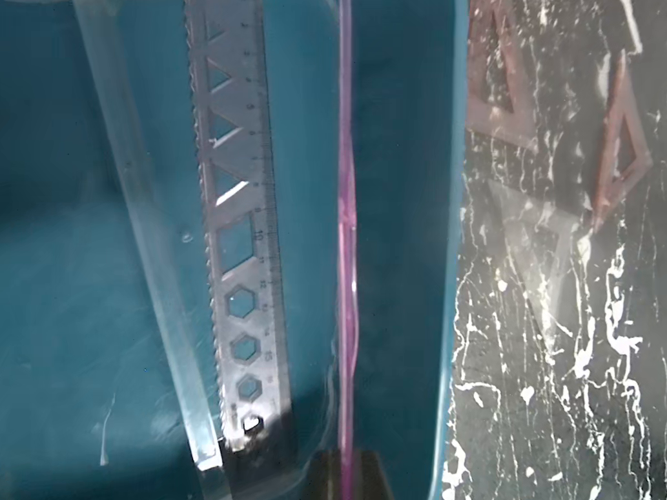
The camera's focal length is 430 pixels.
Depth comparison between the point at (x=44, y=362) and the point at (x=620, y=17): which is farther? the point at (x=620, y=17)
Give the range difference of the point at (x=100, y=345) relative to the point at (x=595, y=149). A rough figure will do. around -12 cm
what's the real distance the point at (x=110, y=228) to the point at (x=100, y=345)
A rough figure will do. around 4 cm
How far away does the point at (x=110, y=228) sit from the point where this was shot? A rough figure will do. around 16 cm
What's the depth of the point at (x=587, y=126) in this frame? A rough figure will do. around 28 cm
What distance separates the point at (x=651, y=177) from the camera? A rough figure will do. around 32 cm
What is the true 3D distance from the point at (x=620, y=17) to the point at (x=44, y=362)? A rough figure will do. around 38 cm
